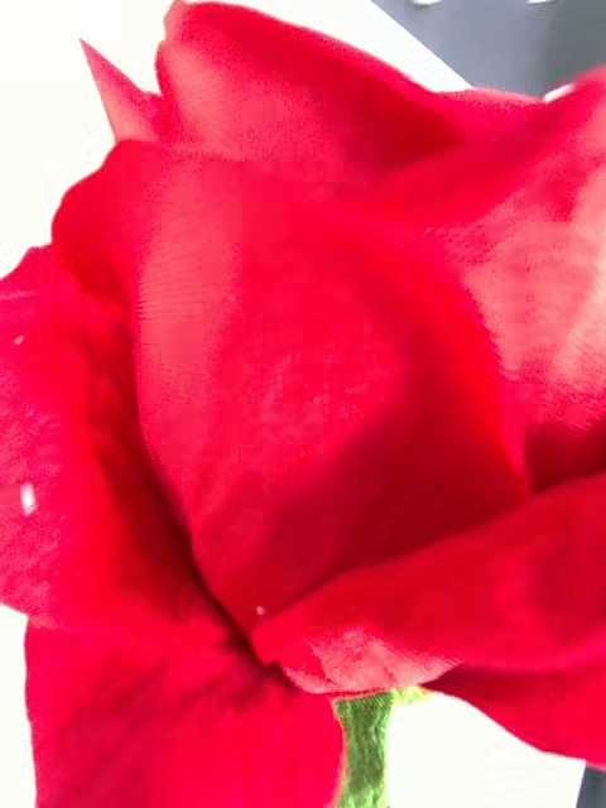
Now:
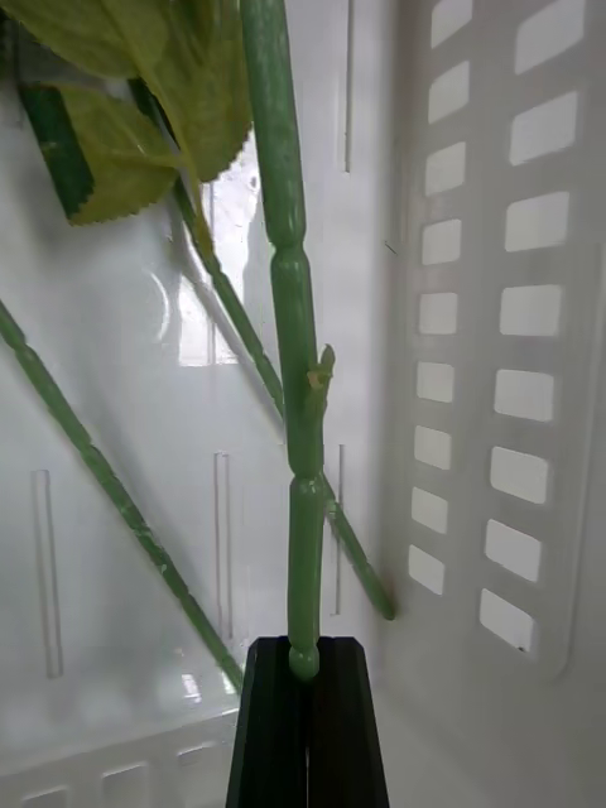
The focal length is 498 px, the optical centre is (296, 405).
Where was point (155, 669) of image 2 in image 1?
out of view
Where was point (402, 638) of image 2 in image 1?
out of view
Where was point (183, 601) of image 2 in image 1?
out of view
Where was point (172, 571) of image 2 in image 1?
out of view
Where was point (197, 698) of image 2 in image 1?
out of view
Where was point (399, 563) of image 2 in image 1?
out of view
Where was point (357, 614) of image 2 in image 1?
out of view
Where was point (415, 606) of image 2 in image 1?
out of view
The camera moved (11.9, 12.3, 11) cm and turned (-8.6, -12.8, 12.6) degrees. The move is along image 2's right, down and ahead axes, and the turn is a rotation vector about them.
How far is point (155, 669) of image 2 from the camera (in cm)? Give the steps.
In image 1: out of view, so can't triangulate
Depth by eye ~ 18.5 cm
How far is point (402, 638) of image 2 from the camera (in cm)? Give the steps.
In image 1: out of view, so can't triangulate
Depth by eye ~ 21.0 cm
